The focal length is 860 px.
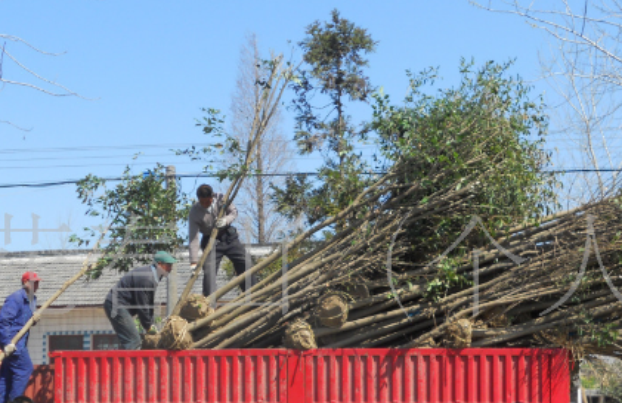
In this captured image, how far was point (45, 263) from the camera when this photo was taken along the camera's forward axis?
26.5m

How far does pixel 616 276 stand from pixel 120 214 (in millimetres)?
7182

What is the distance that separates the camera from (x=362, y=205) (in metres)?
9.42

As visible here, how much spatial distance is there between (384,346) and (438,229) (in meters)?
1.36

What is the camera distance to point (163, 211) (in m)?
12.5

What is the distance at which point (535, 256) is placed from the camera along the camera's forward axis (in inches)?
339

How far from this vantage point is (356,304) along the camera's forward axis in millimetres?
8817

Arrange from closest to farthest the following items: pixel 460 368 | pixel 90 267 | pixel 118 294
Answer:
pixel 460 368 < pixel 118 294 < pixel 90 267

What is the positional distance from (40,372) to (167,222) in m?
3.47

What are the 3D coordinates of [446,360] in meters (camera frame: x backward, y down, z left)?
(-8.26, 1.55, -1.32)

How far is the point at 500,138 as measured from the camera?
908 cm

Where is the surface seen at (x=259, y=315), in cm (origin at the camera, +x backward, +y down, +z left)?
(-920, 121, 55)

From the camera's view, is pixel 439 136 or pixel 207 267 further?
pixel 207 267

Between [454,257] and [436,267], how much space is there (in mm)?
209

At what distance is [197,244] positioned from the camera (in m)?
10.5

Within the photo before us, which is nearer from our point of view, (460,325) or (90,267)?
(460,325)

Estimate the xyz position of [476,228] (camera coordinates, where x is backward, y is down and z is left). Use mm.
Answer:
(-8713, 272, -1692)

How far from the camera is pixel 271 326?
9214 mm

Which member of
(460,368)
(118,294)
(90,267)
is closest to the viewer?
(460,368)

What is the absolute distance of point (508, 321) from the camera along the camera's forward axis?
28.5 ft

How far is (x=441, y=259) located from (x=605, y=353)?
1927 mm

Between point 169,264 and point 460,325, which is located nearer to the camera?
point 460,325

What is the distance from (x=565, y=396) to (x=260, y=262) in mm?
3734
